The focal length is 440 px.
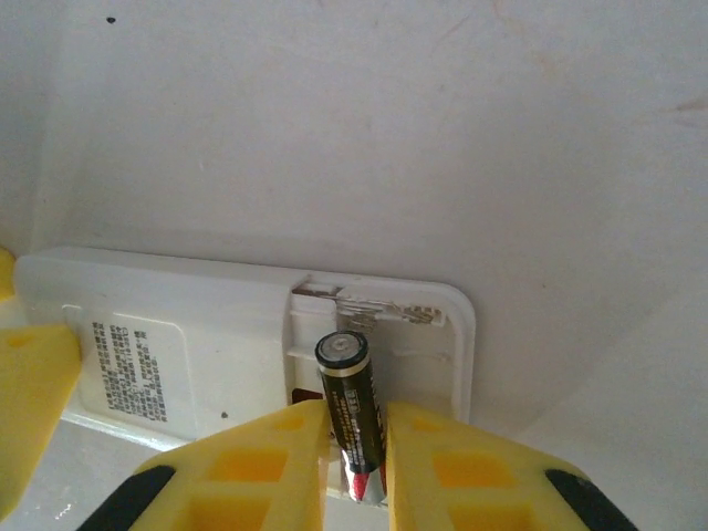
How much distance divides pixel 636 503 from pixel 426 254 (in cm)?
6.7

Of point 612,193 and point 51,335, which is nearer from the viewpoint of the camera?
point 612,193

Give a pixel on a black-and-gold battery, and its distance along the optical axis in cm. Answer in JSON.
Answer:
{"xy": [349, 381], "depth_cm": 7.9}

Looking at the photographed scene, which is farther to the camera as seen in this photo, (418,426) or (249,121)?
(249,121)

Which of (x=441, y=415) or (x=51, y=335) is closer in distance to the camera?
(x=441, y=415)

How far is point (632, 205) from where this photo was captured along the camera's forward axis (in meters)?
0.076

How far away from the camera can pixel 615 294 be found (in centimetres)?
8.0

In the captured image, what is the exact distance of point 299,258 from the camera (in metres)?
0.103

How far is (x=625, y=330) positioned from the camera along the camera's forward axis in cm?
8.1

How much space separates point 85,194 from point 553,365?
128mm

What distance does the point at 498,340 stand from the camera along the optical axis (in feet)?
0.297

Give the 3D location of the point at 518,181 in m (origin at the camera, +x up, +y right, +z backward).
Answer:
(0.016, 0.031, -0.082)

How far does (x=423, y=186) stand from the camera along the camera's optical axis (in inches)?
3.47

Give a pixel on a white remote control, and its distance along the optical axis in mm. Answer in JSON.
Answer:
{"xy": [165, 342], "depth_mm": 100}

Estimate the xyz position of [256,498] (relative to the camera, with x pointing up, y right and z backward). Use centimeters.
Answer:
(-3.1, -1.3, -5.8)

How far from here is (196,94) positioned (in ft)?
0.332

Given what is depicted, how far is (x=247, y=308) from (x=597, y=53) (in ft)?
0.262

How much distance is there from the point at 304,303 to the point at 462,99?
5.0 centimetres

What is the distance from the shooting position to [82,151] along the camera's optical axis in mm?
118
